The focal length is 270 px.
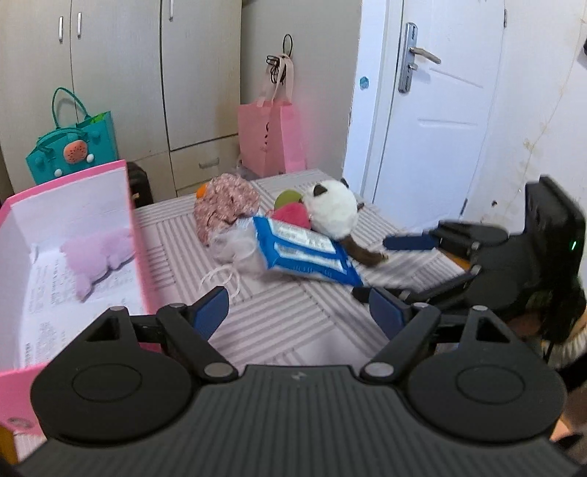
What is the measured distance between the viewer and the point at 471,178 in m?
1.23

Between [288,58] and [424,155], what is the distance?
1.926 ft

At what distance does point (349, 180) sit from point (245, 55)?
29.93 inches

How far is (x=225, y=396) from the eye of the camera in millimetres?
48

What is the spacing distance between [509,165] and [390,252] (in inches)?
48.99

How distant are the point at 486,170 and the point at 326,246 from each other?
133.9 centimetres

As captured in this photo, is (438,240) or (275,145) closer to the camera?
(438,240)

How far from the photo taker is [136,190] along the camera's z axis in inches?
31.65

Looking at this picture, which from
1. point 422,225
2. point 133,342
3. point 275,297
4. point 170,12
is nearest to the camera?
point 133,342

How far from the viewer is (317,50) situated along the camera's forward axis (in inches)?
26.65

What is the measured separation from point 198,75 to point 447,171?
1.13 m

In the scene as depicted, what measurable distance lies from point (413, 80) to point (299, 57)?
0.36 metres

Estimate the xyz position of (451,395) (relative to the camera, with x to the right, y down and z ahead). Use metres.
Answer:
(0.033, 0.036, 0.044)

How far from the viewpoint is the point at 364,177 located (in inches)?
31.79

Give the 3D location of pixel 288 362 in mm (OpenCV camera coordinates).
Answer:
(-8, 124, 229)

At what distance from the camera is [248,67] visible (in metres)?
1.03

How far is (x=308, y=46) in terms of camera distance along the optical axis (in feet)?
2.30

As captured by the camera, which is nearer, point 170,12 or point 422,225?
point 170,12

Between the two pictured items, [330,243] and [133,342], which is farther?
[330,243]

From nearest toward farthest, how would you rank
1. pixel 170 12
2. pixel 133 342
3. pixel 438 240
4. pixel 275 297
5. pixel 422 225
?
pixel 133 342 < pixel 438 240 < pixel 275 297 < pixel 170 12 < pixel 422 225

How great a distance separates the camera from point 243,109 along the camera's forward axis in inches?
37.14

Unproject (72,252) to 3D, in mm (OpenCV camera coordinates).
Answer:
(-291, 33, 265)

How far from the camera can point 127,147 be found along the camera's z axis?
88.7 cm
